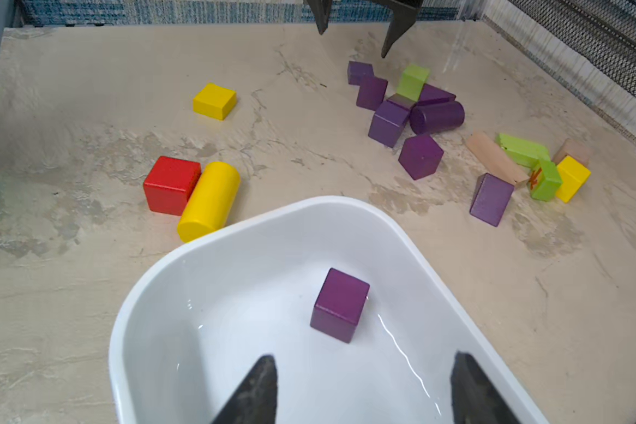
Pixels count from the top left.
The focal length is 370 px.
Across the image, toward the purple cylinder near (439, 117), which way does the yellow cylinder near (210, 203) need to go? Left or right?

Right

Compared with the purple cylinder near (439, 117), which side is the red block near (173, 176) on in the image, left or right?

Left

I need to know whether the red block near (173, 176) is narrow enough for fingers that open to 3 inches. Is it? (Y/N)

Y

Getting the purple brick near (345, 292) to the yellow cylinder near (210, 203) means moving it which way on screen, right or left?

Left

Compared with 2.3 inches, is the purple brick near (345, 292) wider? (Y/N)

N

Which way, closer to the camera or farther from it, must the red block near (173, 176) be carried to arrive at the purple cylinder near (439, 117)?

Farther

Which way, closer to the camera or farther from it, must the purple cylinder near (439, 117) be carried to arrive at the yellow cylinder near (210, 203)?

Closer

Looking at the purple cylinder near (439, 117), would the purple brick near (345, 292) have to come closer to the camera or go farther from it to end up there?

Farther

